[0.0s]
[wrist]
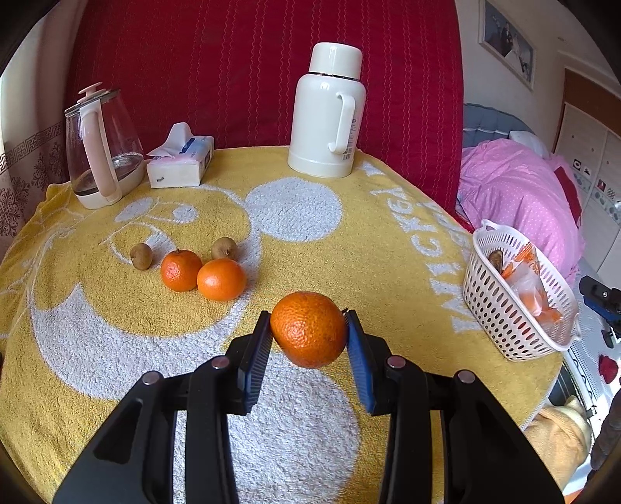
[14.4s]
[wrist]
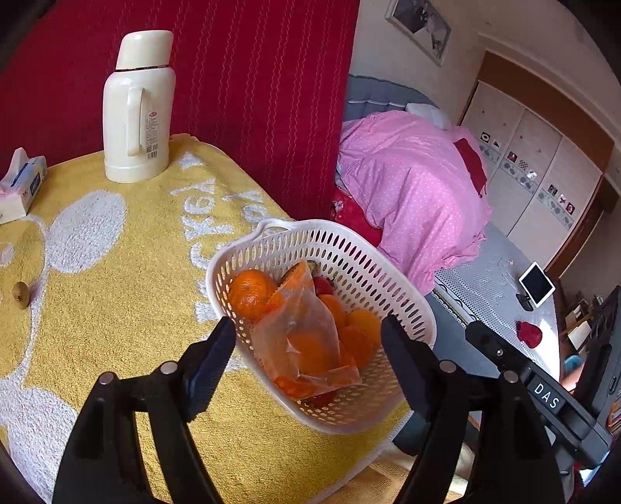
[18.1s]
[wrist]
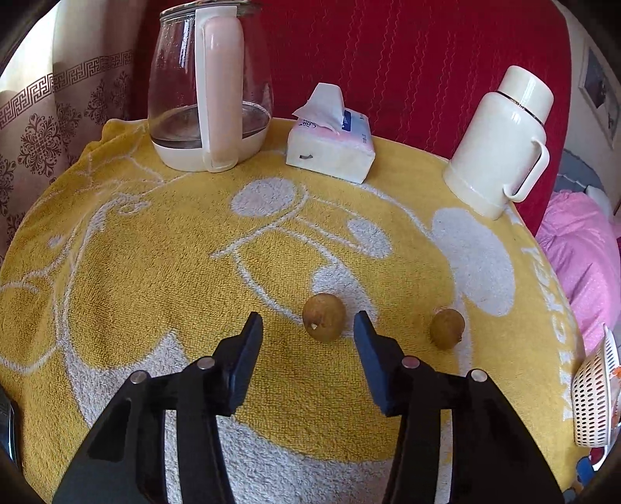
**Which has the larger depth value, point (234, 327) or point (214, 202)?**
Point (214, 202)

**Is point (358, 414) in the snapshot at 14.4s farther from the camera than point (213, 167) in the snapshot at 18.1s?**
No

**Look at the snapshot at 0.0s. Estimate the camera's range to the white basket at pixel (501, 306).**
6.2 inches

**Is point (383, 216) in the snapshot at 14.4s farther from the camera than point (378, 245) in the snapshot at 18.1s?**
Yes

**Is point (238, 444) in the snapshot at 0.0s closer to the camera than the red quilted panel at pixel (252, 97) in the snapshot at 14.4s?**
Yes

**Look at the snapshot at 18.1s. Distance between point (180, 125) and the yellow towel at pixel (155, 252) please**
5.4 inches

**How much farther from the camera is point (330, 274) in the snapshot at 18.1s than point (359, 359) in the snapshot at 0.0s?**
3.2 inches

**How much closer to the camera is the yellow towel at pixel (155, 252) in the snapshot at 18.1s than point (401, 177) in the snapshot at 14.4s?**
31.6 inches

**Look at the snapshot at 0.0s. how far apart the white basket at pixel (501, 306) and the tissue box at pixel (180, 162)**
17.1 inches

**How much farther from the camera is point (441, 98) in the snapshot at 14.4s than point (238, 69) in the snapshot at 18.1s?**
72.2 inches

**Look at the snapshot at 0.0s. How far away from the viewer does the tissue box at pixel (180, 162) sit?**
12.0 inches

